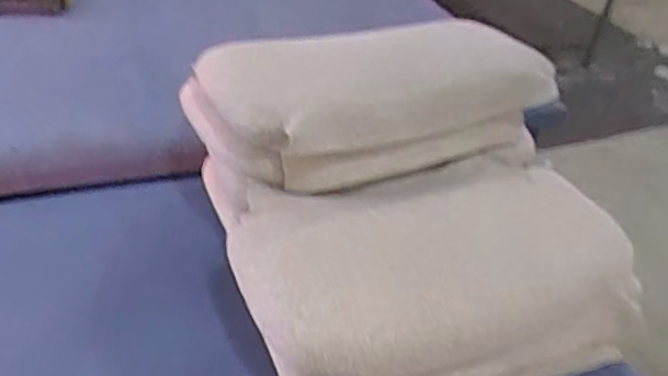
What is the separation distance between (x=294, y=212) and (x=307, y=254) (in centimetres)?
6.9

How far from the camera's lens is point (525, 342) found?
25.94 inches

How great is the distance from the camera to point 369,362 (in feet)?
1.875

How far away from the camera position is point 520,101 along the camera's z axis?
78.3cm

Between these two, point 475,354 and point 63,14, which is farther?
point 63,14

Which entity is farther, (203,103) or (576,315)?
(203,103)

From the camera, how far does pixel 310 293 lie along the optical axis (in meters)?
0.593

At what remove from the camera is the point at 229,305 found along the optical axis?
0.710m

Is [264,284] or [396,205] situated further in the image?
[396,205]

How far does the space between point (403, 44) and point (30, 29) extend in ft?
2.929

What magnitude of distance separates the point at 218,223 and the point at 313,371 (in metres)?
0.310

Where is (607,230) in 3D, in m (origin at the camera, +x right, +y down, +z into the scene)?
(0.299, 0.047, 0.682)

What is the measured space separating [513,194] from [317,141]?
0.247m

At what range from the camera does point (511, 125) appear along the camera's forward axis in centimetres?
79.4

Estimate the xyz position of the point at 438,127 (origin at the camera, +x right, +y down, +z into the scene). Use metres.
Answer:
(0.127, -0.074, 0.761)

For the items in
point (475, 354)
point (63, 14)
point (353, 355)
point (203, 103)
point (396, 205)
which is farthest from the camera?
point (63, 14)

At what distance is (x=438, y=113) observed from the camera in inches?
29.95

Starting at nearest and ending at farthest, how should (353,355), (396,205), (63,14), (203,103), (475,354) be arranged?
(353,355) → (475,354) → (396,205) → (203,103) → (63,14)

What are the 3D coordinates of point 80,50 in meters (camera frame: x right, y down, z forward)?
(-0.503, -0.272, 1.241)

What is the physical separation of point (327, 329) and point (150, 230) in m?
0.378

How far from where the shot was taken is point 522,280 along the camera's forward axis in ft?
2.124

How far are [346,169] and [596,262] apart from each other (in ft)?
0.946

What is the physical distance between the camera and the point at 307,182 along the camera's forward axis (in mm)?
705
